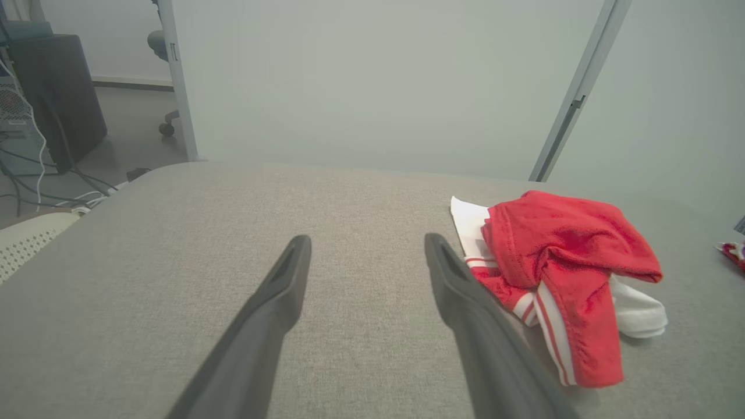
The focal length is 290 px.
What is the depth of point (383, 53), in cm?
65.4
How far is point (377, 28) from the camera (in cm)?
62.4
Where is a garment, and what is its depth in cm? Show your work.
Pixel: (549, 243)
Edge pixels: (510, 310), (624, 218)
Size in the image = √((624 − 510)² + (310 − 218)²) = 146 px
True size ≈ 12.4 cm
Distance from the camera = focal length × true size / size in the image = 290 × 12.4 / 146 = 24.6 cm
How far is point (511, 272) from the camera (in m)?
0.249
